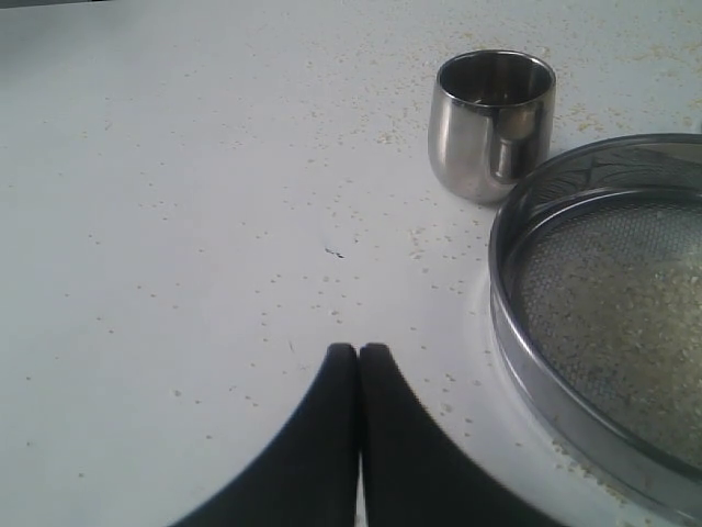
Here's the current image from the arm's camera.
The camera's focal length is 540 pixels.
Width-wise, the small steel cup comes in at 6.8 cm.
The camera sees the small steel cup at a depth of 29.3 cm.
